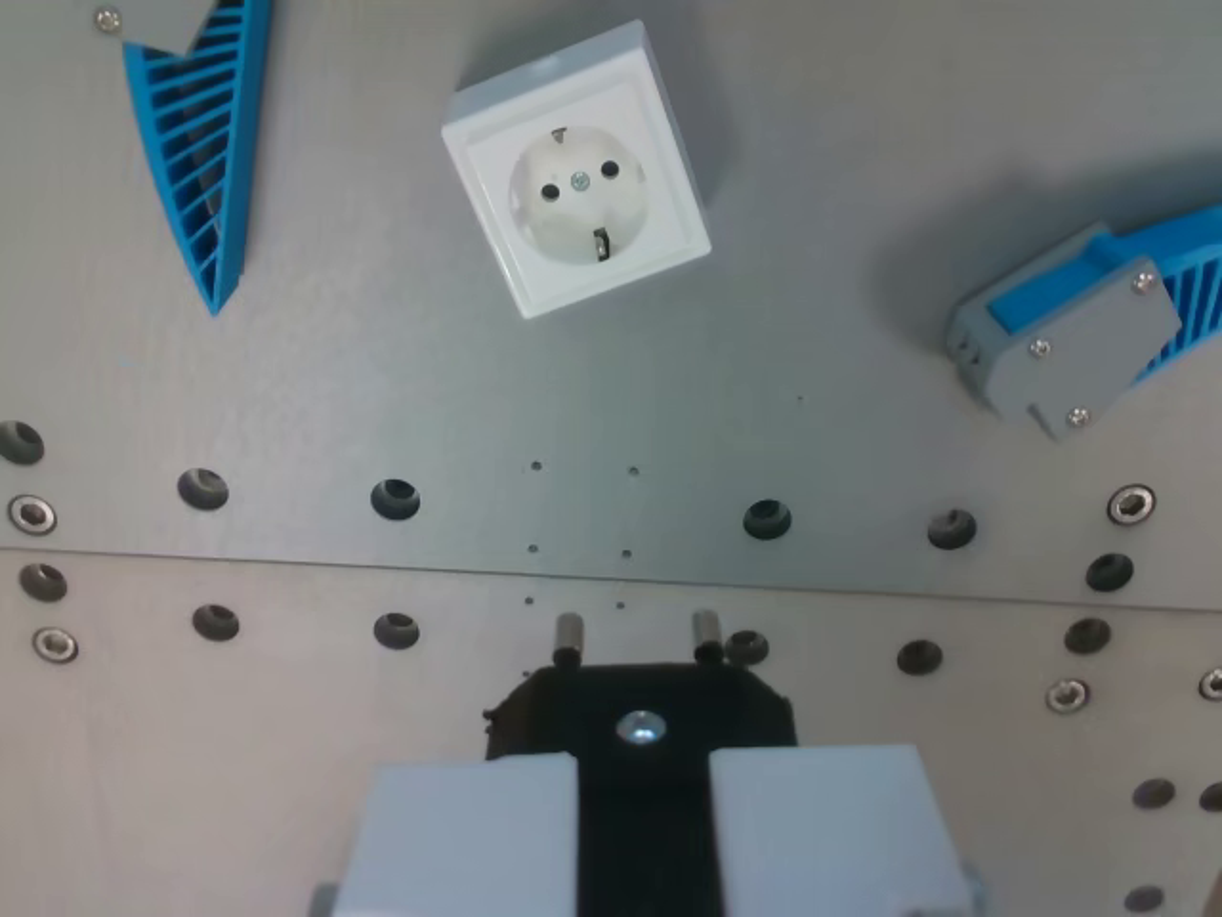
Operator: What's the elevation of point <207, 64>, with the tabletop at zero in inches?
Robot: 1.2
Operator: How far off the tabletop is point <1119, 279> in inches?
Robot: 1.6
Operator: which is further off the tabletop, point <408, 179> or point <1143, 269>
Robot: point <1143, 269>
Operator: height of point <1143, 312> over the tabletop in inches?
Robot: 1.6
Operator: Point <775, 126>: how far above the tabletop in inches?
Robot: 0.0
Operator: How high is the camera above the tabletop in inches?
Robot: 14.9
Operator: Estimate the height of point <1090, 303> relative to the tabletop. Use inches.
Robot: 1.6
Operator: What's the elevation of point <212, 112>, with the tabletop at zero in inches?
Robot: 1.4
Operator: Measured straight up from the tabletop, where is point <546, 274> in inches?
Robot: 2.0
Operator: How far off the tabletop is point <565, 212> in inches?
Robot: 1.3
